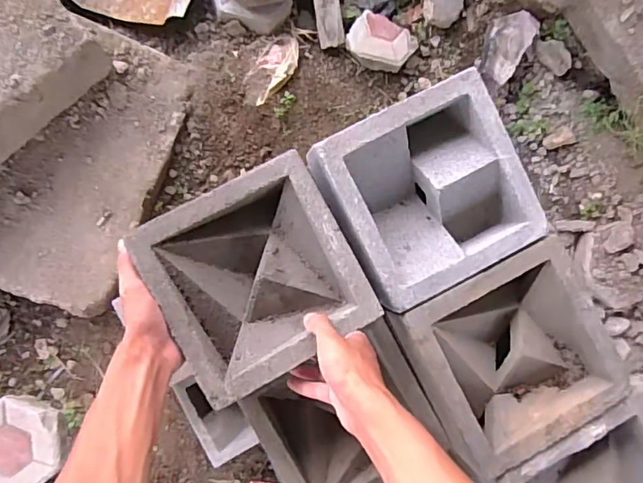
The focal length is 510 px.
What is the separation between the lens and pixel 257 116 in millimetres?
1172

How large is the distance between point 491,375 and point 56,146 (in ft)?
3.086

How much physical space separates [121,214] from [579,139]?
1.056 m

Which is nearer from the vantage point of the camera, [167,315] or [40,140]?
[167,315]

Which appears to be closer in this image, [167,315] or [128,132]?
[167,315]

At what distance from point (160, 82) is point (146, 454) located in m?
0.861

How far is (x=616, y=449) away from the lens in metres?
0.599

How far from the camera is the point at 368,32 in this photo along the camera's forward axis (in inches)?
44.92

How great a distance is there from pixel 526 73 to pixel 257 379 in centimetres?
102.3

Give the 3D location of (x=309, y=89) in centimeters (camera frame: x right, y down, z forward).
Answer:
(-2.8, -35.7, 119.2)

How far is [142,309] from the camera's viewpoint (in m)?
0.491

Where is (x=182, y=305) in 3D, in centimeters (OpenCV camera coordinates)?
(-13.9, 6.4, 51.5)

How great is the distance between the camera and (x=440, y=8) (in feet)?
3.789

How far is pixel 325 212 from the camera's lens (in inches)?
20.78

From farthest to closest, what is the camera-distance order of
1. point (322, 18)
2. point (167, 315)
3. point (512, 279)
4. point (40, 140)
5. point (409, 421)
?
1. point (322, 18)
2. point (40, 140)
3. point (512, 279)
4. point (167, 315)
5. point (409, 421)

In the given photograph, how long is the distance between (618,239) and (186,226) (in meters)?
1.035

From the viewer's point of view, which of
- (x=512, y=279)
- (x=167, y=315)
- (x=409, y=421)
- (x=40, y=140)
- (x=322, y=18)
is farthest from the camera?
(x=322, y=18)

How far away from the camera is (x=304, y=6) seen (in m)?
1.173

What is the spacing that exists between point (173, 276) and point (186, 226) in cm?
5.4

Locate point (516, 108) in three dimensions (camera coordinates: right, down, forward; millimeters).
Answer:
(468, -318, 1203)

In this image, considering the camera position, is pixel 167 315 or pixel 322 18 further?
pixel 322 18

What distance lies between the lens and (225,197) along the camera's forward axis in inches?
20.45

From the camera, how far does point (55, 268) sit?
1064 millimetres
